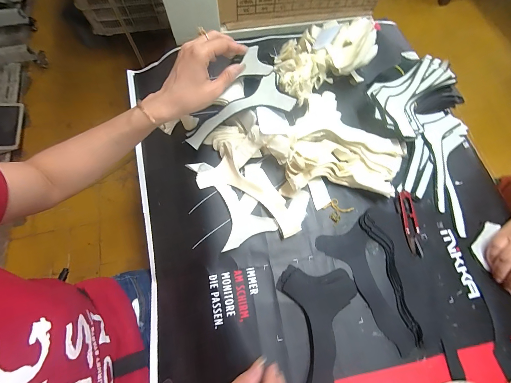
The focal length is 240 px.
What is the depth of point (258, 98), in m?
0.397
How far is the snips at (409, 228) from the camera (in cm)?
38.5
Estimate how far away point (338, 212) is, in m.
0.392
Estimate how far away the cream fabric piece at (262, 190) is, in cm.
38.4
